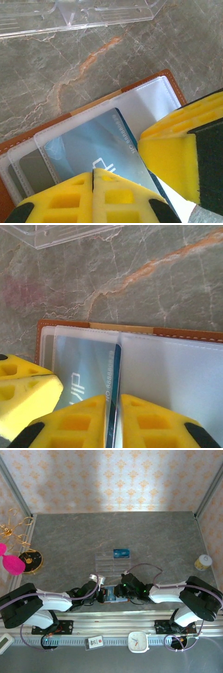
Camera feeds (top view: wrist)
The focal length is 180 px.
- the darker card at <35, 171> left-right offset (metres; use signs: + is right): -0.030
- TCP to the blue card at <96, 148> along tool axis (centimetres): 1.6
